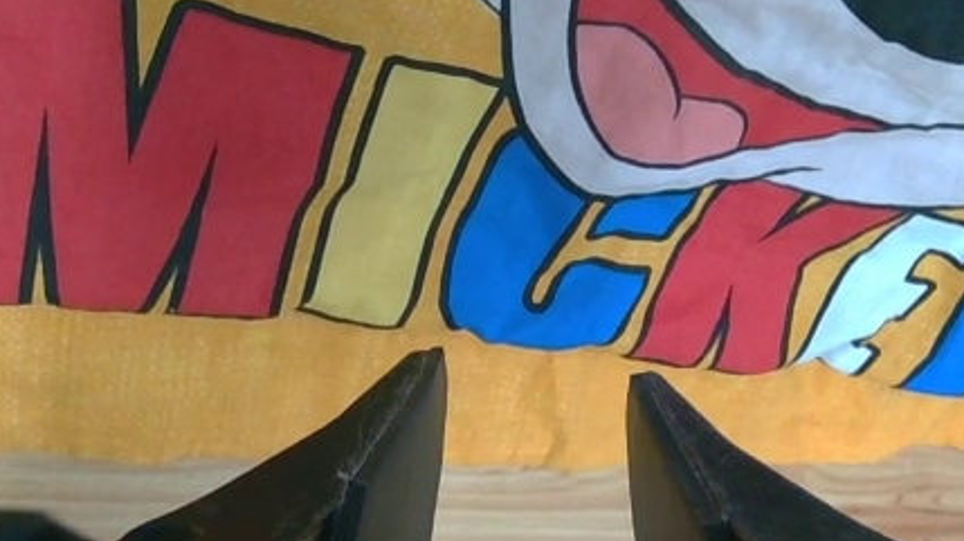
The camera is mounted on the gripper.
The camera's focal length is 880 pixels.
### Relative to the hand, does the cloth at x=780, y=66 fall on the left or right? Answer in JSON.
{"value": "right"}

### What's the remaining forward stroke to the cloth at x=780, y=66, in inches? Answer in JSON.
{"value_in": 2.9}

